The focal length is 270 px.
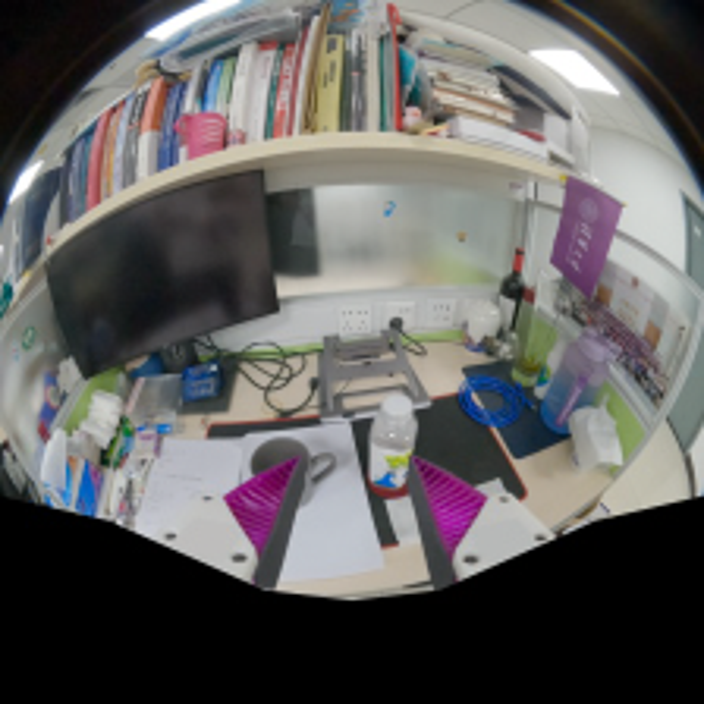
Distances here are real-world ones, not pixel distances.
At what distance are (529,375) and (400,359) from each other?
13.01 inches

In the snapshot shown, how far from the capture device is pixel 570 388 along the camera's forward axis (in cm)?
38.5

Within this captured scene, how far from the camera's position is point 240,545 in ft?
0.208

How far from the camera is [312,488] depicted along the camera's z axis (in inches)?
15.08

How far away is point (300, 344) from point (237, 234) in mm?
334

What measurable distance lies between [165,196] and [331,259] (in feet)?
1.326

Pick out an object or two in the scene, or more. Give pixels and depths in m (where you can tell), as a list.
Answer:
- small clear bottle (394, 447)
- blue box (202, 381): 0.568 m
- grey mug (268, 454): 0.365 m
- clear plastic jug (576, 381)
- dark monitor (165, 268): 0.425 m

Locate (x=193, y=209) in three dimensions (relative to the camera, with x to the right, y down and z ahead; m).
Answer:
(-0.298, -0.263, 0.394)

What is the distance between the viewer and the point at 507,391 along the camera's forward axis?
0.560 metres

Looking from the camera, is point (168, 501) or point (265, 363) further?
point (265, 363)

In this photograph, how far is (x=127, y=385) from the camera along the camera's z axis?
0.553 metres

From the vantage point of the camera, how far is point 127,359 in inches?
18.25

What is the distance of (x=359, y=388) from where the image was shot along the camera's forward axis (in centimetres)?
60.5

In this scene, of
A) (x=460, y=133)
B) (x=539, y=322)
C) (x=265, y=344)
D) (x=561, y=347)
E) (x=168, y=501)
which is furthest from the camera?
(x=265, y=344)

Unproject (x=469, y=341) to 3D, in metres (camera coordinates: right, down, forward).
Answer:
(0.299, -0.024, 0.665)

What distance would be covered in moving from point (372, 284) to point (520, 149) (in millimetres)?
474

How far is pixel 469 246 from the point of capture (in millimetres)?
636

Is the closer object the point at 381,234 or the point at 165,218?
the point at 165,218
